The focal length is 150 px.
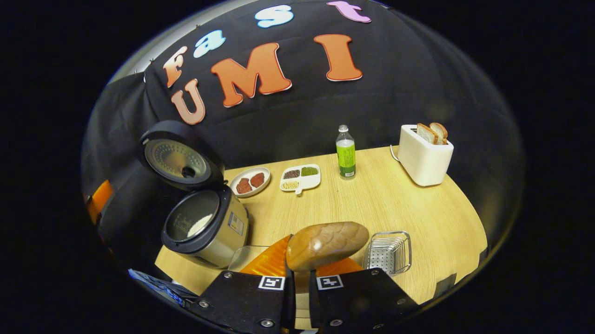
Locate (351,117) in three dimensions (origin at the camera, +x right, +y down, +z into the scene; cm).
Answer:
(24.5, -28.3, 62.7)

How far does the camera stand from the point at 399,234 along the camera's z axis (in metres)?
0.268

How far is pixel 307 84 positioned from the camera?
55.1 centimetres

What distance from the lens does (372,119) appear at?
61.7cm

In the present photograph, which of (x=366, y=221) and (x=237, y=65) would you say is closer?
(x=366, y=221)

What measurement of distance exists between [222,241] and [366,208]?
377mm

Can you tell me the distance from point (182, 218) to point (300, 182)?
0.449 m

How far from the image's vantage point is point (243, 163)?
868mm

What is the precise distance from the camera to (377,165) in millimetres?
546

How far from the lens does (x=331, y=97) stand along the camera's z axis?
58.0cm

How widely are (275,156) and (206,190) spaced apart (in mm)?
504

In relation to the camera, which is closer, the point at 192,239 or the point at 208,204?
the point at 192,239

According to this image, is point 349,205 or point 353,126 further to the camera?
point 353,126

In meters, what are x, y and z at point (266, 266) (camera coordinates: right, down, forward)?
(-0.023, 0.079, 0.084)

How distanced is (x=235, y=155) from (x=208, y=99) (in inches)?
16.35

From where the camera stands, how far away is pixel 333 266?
84mm

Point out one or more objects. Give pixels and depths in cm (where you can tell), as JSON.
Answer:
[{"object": "rice cooker", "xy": [204, 227], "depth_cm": 22.2}, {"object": "wooden spoon", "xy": [327, 245]}, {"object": "chopstick holder", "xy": [388, 253], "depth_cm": 23.6}]

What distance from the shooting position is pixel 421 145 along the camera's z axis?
1.056 feet
